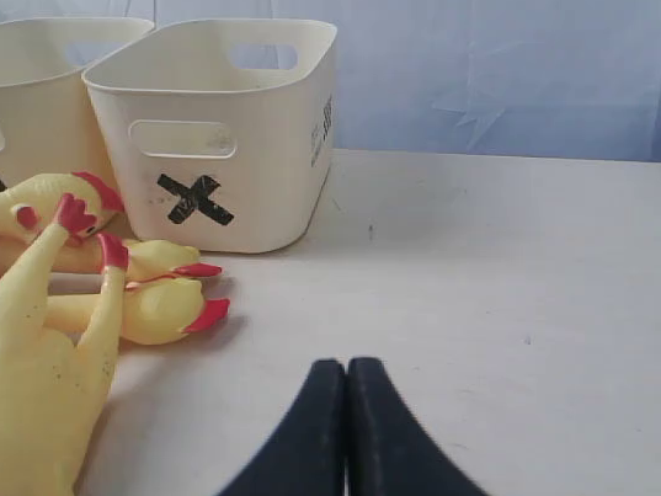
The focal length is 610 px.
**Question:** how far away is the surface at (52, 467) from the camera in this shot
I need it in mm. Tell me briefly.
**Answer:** Relative to the camera, the surface at (52, 467) sits at a depth of 293 mm.

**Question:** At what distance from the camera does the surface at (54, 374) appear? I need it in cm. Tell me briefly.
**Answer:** The distance between the lens and the surface at (54, 374) is 32 cm.

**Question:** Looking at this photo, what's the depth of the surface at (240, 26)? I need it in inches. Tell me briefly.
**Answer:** The distance from the camera to the surface at (240, 26) is 25 in.

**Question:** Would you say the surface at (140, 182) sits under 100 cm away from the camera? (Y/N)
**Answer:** Y.

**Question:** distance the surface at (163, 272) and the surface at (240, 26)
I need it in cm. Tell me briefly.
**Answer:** The distance from the surface at (163, 272) to the surface at (240, 26) is 31 cm.

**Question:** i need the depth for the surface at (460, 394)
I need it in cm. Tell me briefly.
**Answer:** The distance from the camera to the surface at (460, 394) is 37 cm.

